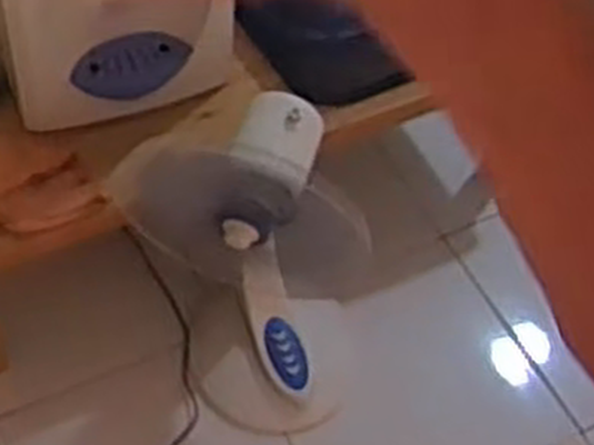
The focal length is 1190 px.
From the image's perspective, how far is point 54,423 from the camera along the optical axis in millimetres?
1753

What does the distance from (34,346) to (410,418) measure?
562mm

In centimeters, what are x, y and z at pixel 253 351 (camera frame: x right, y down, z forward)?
(-6.3, 18.9, 173.8)

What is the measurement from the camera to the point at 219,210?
58.65 inches

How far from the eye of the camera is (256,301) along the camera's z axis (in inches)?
68.46

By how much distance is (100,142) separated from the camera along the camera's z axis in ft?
5.29

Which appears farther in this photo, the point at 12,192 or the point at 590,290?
the point at 12,192

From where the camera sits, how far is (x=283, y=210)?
1.51 metres

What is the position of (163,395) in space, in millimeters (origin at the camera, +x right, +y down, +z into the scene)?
(-199, 256, 1767)

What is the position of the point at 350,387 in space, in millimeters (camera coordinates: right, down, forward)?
(75, 230, 1653)

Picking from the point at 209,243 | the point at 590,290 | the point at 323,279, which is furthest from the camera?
the point at 323,279

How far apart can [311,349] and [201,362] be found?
0.589 feet

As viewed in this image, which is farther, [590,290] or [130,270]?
[130,270]

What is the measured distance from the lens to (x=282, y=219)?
4.988ft

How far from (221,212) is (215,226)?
0.90 inches

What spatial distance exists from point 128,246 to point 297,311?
28.6 cm

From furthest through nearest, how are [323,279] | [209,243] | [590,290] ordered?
[323,279] > [209,243] > [590,290]

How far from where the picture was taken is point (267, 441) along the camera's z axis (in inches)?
67.45

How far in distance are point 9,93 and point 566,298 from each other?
4.804 feet

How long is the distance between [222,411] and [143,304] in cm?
20.5

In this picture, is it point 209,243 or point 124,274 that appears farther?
point 124,274

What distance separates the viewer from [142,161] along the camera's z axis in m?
1.51

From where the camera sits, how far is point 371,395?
1.63 meters
